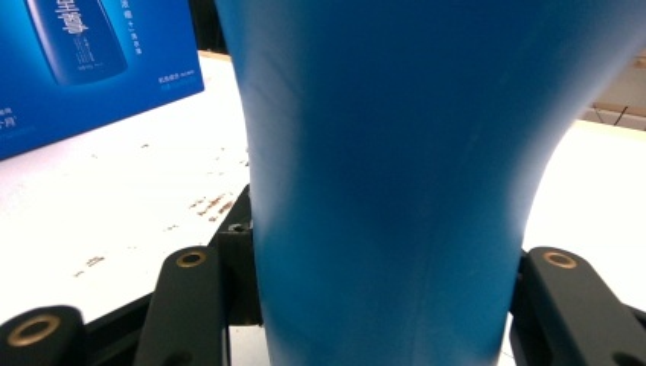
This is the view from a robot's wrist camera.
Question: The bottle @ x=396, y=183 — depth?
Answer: 4.9 cm.

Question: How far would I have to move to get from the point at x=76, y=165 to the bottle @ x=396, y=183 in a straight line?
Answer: 31.7 cm or so.

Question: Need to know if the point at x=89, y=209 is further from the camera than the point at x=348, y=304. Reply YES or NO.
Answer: YES.

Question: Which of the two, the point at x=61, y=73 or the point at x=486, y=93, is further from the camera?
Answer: The point at x=61, y=73 is the more distant one.

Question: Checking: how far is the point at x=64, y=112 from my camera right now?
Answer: Depth: 31.3 cm.

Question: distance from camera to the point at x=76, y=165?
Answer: Estimated at 27.8 cm.

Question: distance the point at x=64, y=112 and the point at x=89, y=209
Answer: It's about 14.7 cm.

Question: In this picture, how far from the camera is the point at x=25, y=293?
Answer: Its depth is about 17.0 cm.

